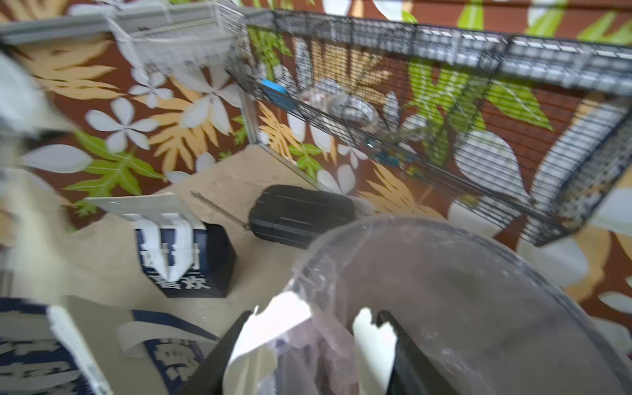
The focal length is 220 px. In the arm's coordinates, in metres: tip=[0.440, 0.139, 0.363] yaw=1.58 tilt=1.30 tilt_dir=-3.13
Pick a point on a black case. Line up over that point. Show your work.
Black case: pixel (293, 214)
Spot straight below the gripper: (316, 323)
Gap right in the picture ≈ -0.060 m
Gap up in the picture ≈ 0.324 m
Picture right, in the arm's axes = (cos(yaw), sin(yaw)) = (cos(1.58), sin(1.58)) = (-0.009, 1.000)
Picture up, in the arm's axes = (-sin(yaw), cos(yaw)) = (-1.000, -0.009)
Move = gap right · picture right + gap up · picture up = -0.060 · (-0.009, 1.000) + 0.324 · (-1.000, -0.009) = (-0.323, -0.063) m
New position = tip + move = (0.440, 0.139) + (-0.323, -0.063) = (0.117, 0.076) m
Distance to move = √((-0.323)² + (-0.063)²) = 0.329 m
Lined up to begin with (within 0.02 m)? 0.329 ≥ 0.02, so no
